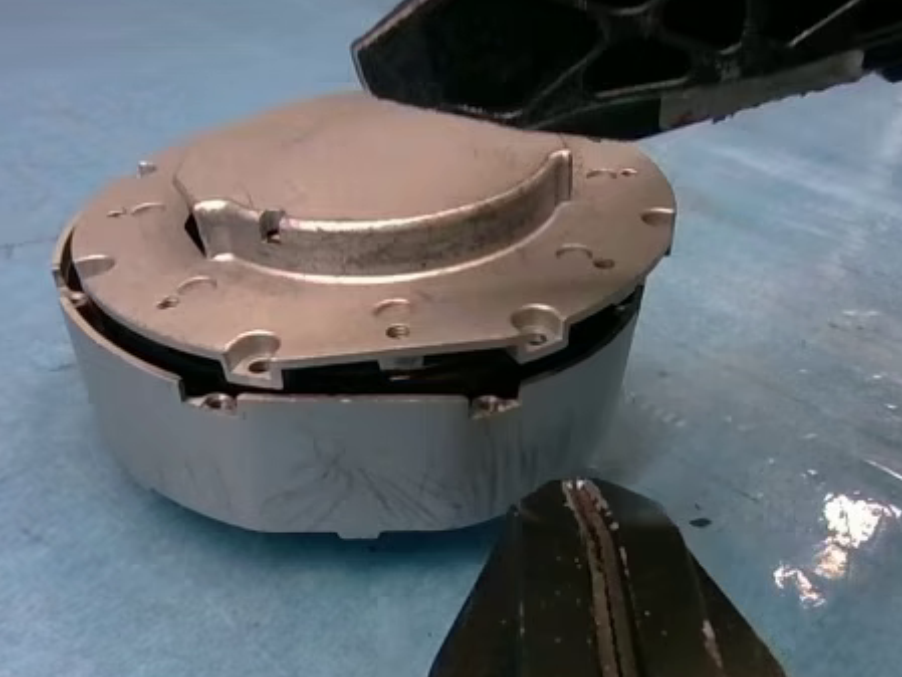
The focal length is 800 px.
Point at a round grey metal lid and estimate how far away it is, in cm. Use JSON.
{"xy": [330, 230], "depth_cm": 11.0}
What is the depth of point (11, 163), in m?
0.222
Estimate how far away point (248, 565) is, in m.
0.120
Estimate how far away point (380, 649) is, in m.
0.111
